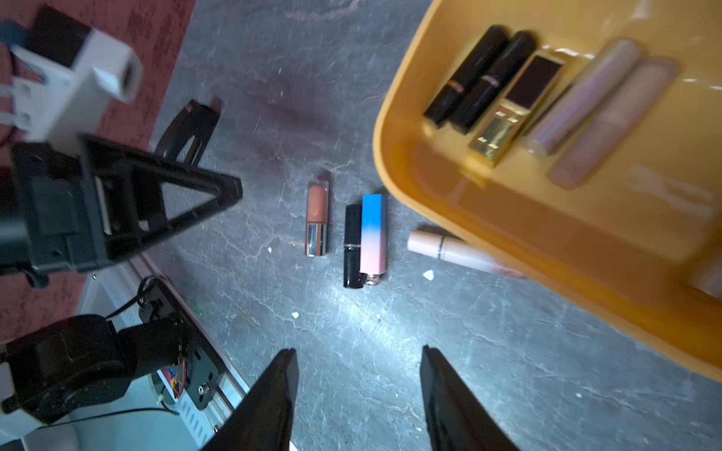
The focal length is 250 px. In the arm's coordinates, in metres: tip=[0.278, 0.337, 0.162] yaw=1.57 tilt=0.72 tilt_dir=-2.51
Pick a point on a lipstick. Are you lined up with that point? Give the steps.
Lipstick: at (374, 201)
Spot straight below the gripper: (433, 297)
Offset right in the picture ≈ -0.047 m
Offset up in the picture ≈ 0.081 m
Picture right, in the arm's axes = (cos(yaw), sin(yaw)) = (cos(1.57), sin(1.57)) = (0.001, 1.000)
Picture up, in the arm's axes = (-sin(yaw), cos(yaw)) = (-1.000, 0.001)
Move = offset right * picture right + offset up * picture up = -0.047 * (0.001, 1.000) + 0.081 * (-1.000, 0.001) = (-0.081, -0.047) m
New position = tip + move = (0.278, 0.337) + (-0.081, -0.047) = (0.197, 0.290) m
Distance to move = sqrt((-0.081)^2 + (-0.047)^2) = 0.094 m
Lined up (within 0.02 m)? 0.094 >= 0.02, so no
